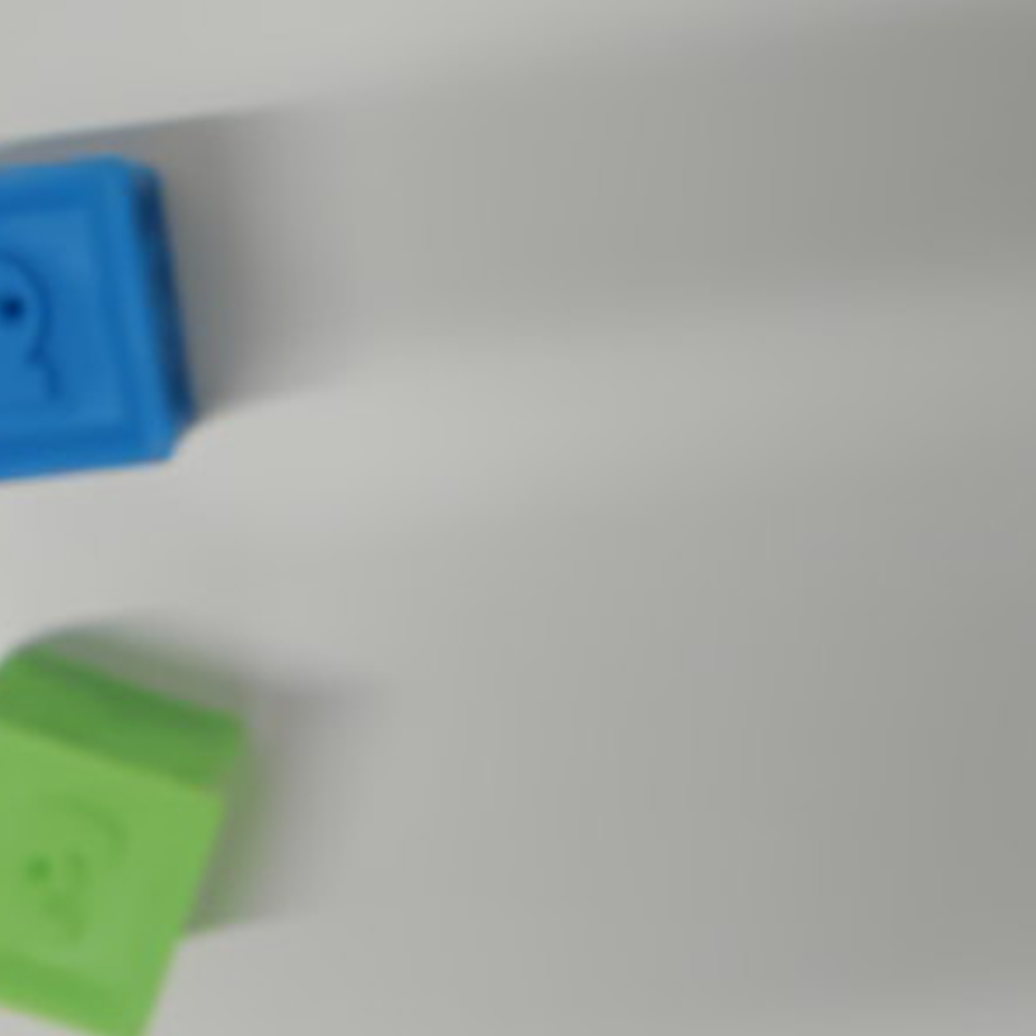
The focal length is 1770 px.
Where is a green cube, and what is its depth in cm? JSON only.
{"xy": [71, 813], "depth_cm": 33.9}
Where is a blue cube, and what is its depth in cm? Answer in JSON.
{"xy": [8, 295], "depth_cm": 31.8}
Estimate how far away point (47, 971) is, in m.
0.35
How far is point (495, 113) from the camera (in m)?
0.36
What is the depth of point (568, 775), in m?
0.39
